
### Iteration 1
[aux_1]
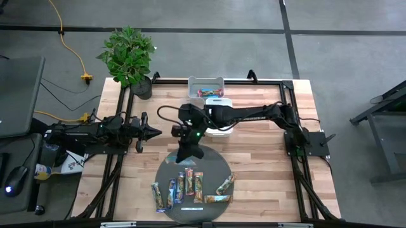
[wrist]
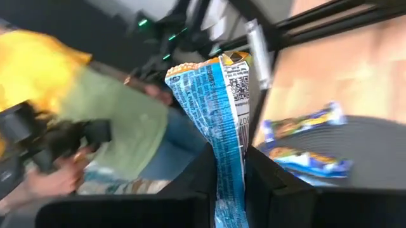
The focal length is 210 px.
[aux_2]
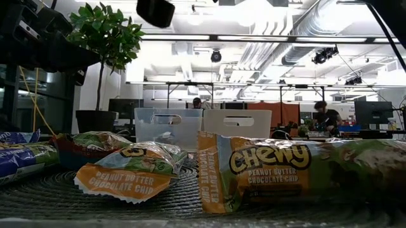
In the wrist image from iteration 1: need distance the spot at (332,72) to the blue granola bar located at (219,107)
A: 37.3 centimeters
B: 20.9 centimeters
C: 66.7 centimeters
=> A: 37.3 centimeters
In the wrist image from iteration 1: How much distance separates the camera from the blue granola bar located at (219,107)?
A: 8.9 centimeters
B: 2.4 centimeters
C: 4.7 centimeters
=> A: 8.9 centimeters

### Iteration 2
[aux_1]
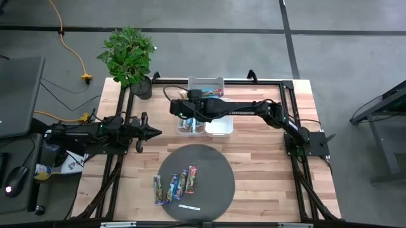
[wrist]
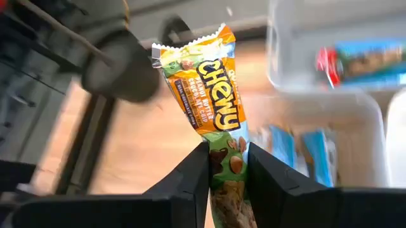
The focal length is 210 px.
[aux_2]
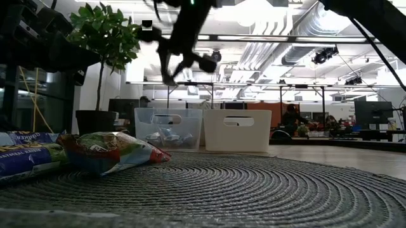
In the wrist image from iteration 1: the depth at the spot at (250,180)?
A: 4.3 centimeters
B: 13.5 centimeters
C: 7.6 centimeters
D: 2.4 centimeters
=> C: 7.6 centimeters
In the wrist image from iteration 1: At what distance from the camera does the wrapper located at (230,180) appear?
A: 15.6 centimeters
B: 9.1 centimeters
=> B: 9.1 centimeters
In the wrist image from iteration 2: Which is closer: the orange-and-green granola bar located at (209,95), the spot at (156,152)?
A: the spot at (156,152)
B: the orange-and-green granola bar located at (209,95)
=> B: the orange-and-green granola bar located at (209,95)
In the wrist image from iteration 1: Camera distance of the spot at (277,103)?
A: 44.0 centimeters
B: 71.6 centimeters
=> A: 44.0 centimeters
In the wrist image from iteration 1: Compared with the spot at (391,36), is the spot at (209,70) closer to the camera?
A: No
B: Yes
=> B: Yes
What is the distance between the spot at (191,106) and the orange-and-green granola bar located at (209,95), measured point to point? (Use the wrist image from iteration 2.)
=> 1.0 centimeters.
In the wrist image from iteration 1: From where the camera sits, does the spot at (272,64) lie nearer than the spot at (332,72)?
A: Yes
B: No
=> B: No
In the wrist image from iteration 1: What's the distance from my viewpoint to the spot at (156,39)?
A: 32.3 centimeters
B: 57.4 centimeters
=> B: 57.4 centimeters
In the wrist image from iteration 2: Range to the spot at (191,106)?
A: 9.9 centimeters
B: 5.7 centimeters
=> A: 9.9 centimeters
